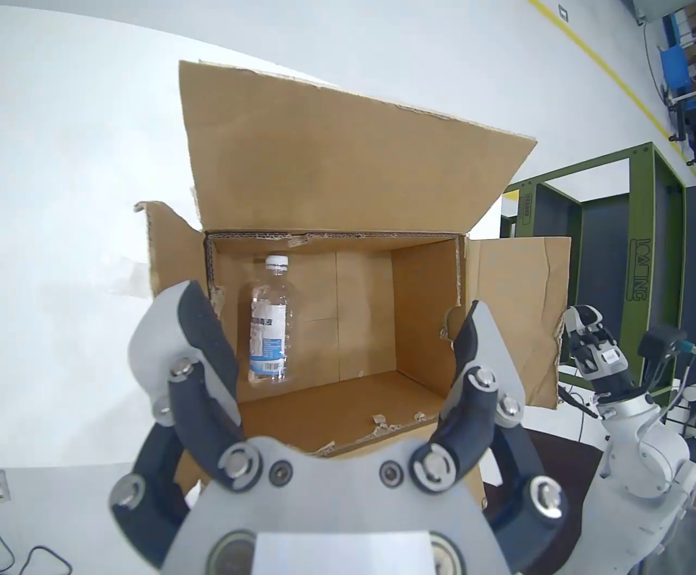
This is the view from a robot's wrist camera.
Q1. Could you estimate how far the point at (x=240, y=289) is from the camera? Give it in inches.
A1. 14.7 in

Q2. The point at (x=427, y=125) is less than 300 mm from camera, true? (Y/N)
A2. Y

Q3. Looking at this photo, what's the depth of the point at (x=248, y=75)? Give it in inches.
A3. 5.4 in

